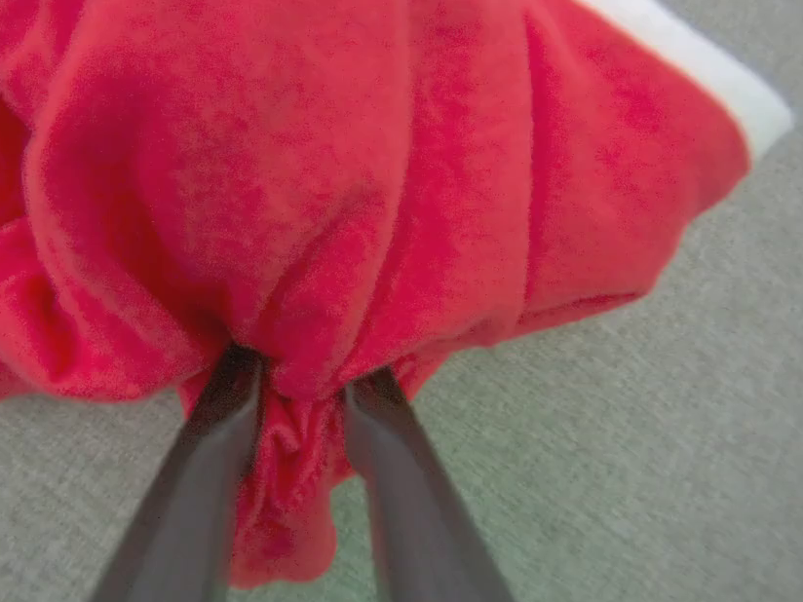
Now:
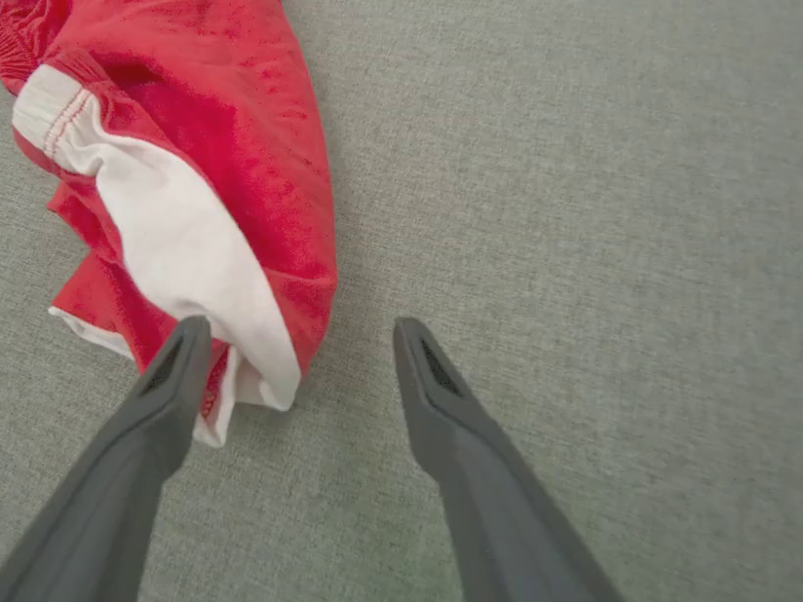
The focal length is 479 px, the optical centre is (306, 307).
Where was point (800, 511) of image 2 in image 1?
out of view
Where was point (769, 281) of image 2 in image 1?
[753, 595]
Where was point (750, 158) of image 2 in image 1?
out of view
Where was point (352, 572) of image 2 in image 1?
out of view
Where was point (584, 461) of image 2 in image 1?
out of view
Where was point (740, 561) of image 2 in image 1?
out of view
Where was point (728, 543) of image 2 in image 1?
out of view
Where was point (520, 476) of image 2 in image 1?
on the gripper
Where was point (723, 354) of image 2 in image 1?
out of view
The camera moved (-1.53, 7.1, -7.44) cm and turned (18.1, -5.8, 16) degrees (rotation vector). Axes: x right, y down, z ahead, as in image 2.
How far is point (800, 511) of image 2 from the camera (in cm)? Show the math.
Match in image 1: out of view, so can't triangulate
Depth: about 11.4 cm
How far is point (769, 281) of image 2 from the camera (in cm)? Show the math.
Match in image 1: (753, 595)
Lens distortion: too large to triangulate
Depth: about 14.7 cm
